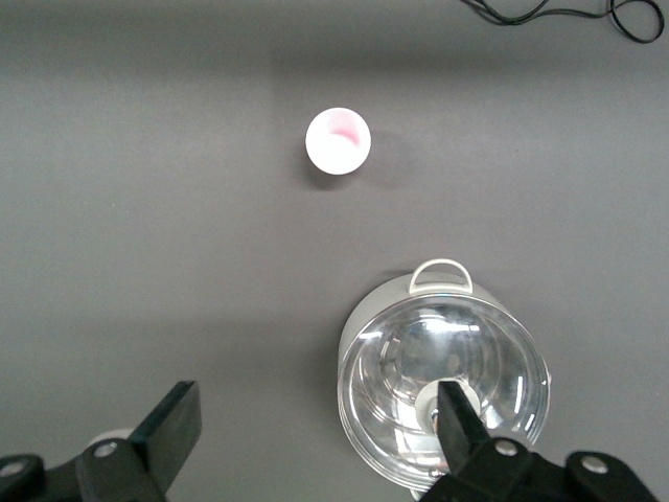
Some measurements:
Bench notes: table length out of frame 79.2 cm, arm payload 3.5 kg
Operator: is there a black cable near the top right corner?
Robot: Yes, a looped black cable is at the top right.
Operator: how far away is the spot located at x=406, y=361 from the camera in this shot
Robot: 562 mm.
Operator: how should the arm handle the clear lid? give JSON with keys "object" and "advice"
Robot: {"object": "clear lid", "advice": "Grip it by the centre knob, lift slowly and straight up, and set it down gently in case it's glass."}
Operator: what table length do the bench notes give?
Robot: The notes give a table length of 79.2 cm.
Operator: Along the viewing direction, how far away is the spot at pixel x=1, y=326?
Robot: 616 mm.
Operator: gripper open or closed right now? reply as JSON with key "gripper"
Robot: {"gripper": "open"}
